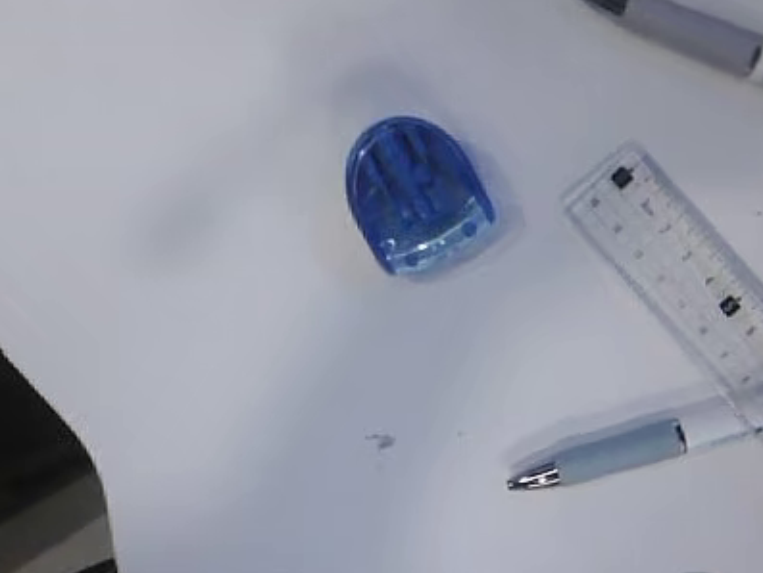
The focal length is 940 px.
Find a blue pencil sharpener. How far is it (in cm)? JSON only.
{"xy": [421, 208], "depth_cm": 26.0}
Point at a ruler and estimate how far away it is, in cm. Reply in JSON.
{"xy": [635, 218], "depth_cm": 28.0}
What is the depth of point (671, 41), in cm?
26.5
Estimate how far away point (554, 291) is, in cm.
28.4
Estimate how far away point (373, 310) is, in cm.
28.3
